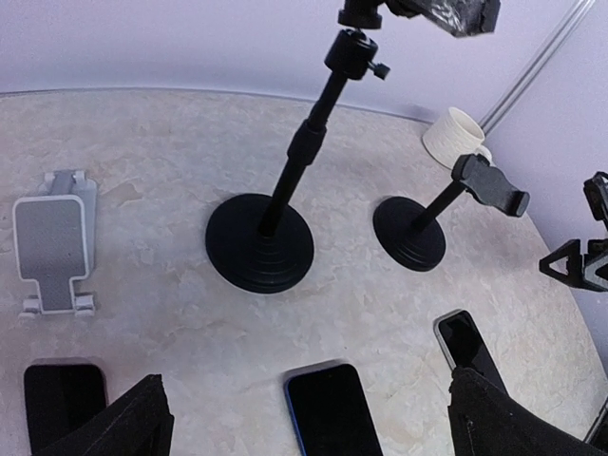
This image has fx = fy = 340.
pixel column 301, row 103 range from camera (meters):
0.529
viewer distance to pixel column 29, row 179 (meters):
0.274
pixel column 301, row 103–pixel column 526, row 34 distance (meters):
0.553
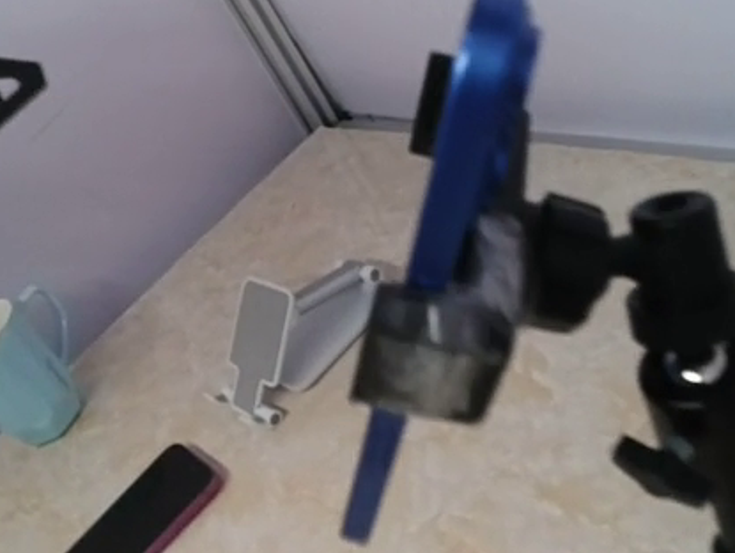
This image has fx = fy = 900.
pixel column 241, row 31 range from camera (meters):
0.937
viewer distance to pixel column 43, row 252 (meters):
0.838
pixel column 241, row 31–pixel column 4, row 163 distance (meters):
0.292
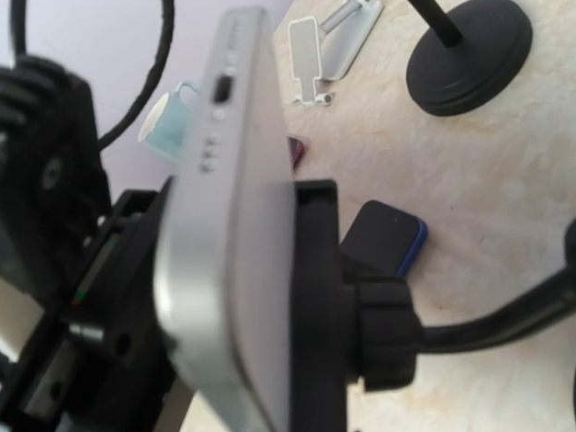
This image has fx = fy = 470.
pixel column 23, row 62 range from camera (meters):
0.083
viewer distance to pixel column 508, row 142 (meters):
0.288
pixel column 23, row 62–pixel column 508, row 142 distance (meters):
0.285
